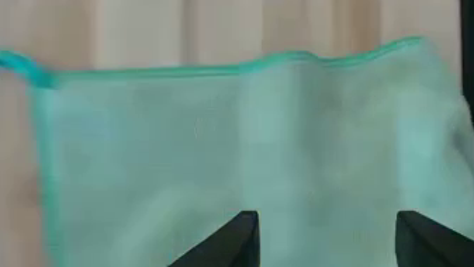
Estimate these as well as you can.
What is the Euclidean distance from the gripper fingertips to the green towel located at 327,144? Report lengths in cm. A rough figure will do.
That's about 15 cm.
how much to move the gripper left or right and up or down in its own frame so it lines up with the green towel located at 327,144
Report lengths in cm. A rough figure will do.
It's 1 cm right and 3 cm down in the gripper's frame.
